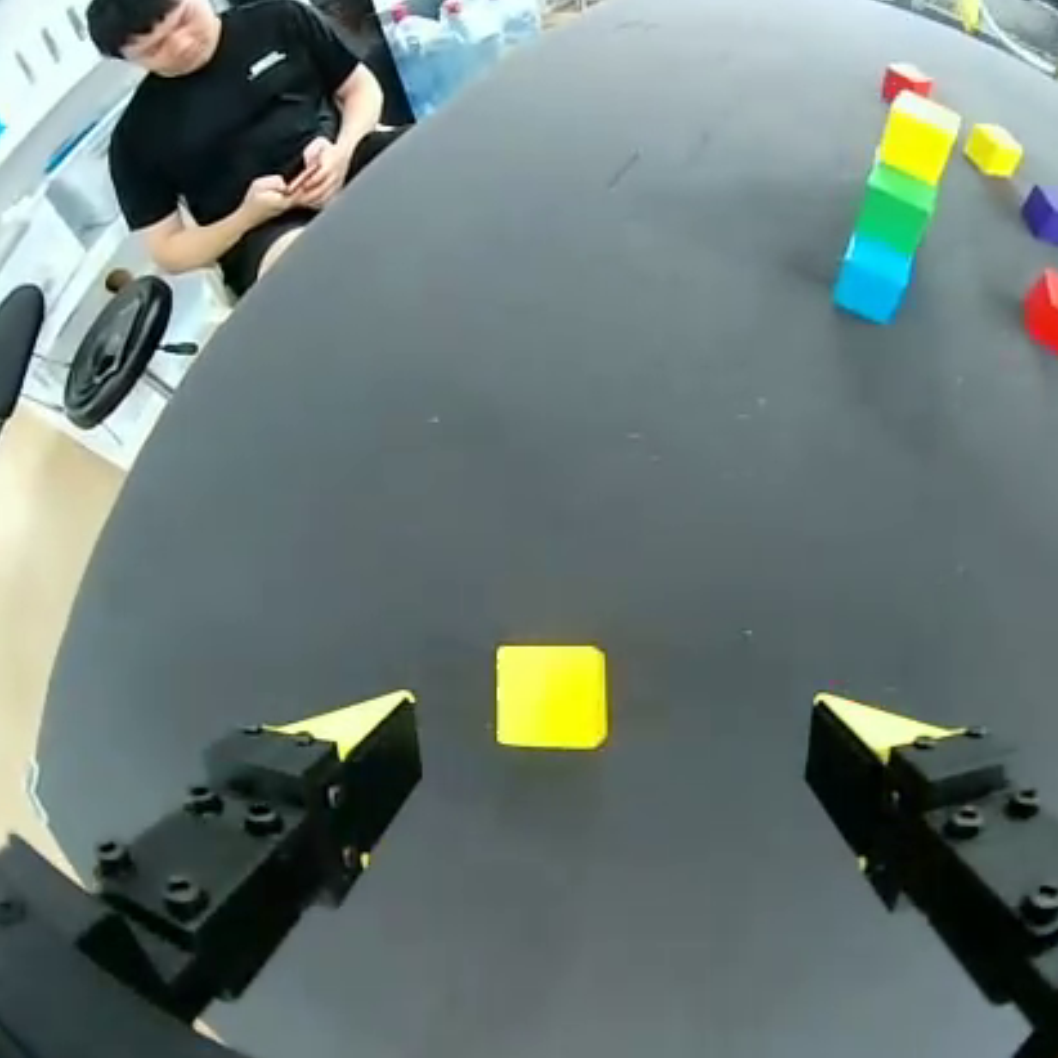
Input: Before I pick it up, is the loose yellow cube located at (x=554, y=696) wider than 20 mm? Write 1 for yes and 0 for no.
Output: 1
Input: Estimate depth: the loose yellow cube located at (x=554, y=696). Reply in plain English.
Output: In this image, the depth of the loose yellow cube located at (x=554, y=696) is roughly 0.153 m.
